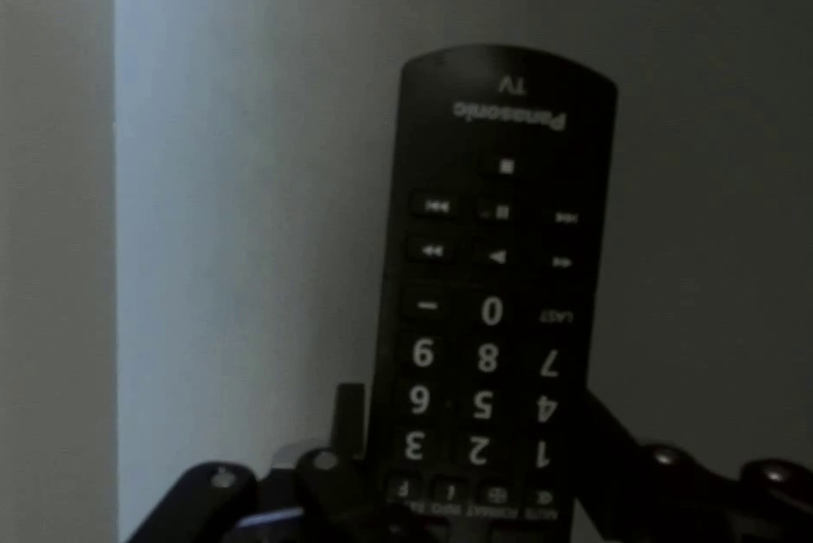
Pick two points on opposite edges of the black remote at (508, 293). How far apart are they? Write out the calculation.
Real size ≈ 4.6 cm
Edge pixels: (381, 280), (593, 303)
Size in pixels = sqrt((593 - 381)^2 + (303 - 280)^2) = 213 px
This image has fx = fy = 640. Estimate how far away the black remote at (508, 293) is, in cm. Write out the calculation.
Distance from the camera = focal length * real size / size in pixels = 640 * 4.6 / 213 = 13.8 cm
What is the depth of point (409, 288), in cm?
13.6
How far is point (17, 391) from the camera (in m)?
0.21
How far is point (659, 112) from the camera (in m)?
0.20
